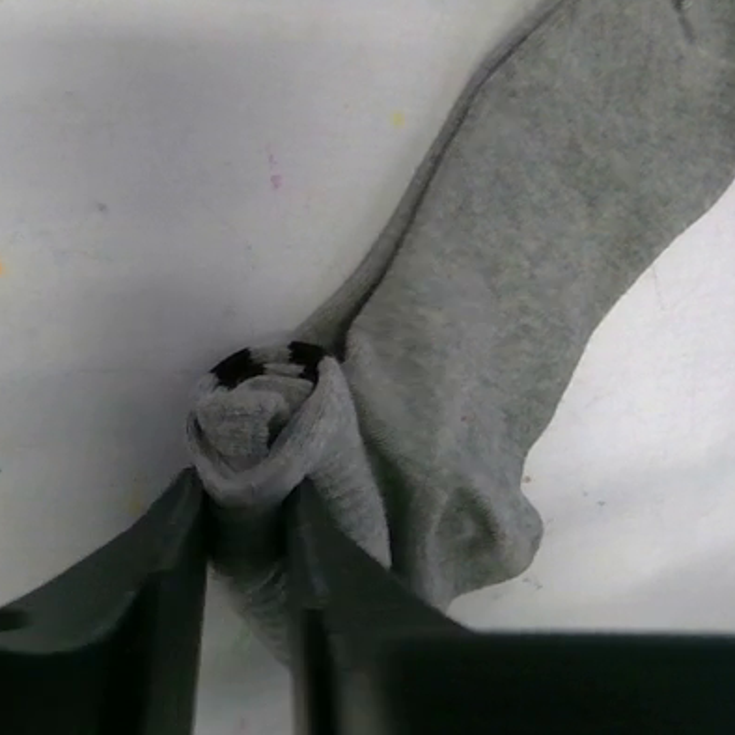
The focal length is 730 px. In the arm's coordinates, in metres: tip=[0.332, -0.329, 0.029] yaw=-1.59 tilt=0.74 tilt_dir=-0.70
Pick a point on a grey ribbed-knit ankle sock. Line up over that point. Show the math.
Grey ribbed-knit ankle sock: pixel (590, 144)
Spot straight below the gripper: (250, 488)
Error right in the picture ≈ 0.095 m
Error up in the picture ≈ 0.068 m
Picture right, in the arm's axes = (cos(yaw), sin(yaw)) = (cos(-1.59), sin(-1.59)) = (-0.019, -1.000)
Picture up, in the arm's axes = (-sin(yaw), cos(yaw)) = (1.000, -0.019)
Move = error right × picture right + error up × picture up = 0.095 × (-0.019, -1.000) + 0.068 × (1.000, -0.019) = (0.066, -0.096) m
Goal = tip + move = (0.332, -0.329) + (0.066, -0.096) = (0.398, -0.425) m
Length of the move = √(0.066² + (-0.096)²) = 0.116 m
Lined up already (within 0.02 m)? 0.116 ≥ 0.02, so no
